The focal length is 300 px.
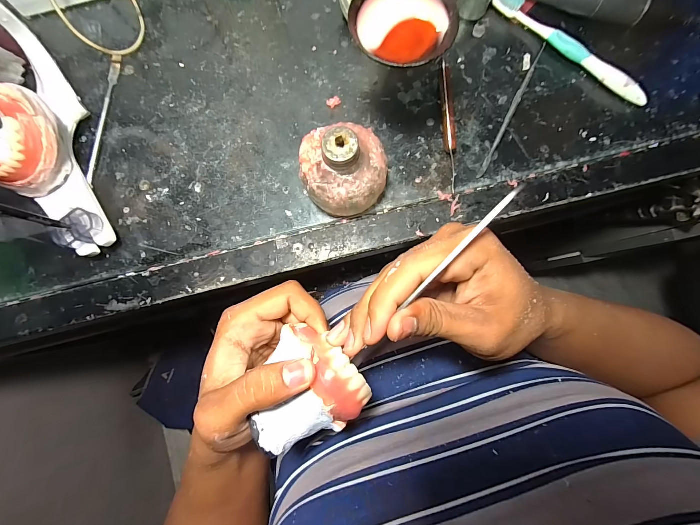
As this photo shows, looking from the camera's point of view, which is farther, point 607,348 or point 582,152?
point 582,152

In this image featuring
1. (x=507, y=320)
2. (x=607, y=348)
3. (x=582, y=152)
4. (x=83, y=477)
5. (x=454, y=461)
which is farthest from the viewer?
(x=83, y=477)

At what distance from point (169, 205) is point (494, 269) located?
0.963 ft

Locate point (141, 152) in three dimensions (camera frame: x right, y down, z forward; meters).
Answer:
(-0.210, -0.111, 0.302)

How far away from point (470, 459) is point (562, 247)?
2.150 feet

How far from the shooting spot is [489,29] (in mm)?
313

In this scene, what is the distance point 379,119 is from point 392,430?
0.286 metres

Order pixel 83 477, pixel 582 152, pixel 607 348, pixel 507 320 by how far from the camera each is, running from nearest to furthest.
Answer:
pixel 507 320, pixel 607 348, pixel 582 152, pixel 83 477

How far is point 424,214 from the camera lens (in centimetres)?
29.3

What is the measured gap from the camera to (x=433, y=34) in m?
0.207

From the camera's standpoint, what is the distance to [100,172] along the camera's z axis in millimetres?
300

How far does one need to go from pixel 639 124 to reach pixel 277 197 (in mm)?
365

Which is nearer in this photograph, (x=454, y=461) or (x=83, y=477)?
(x=454, y=461)

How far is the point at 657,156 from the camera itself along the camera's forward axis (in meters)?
0.293

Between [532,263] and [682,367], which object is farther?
[532,263]

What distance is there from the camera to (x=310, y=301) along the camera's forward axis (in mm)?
214

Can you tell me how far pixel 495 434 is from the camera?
0.688 feet

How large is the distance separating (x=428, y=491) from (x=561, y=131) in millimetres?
337

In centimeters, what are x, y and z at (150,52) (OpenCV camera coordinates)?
(-20.8, -21.9, 31.3)

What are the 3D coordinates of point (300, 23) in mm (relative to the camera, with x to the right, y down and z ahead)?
(-52, -251, 315)

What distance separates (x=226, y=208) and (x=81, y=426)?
0.792 metres

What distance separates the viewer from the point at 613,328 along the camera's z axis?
239mm

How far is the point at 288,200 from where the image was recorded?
0.968 ft
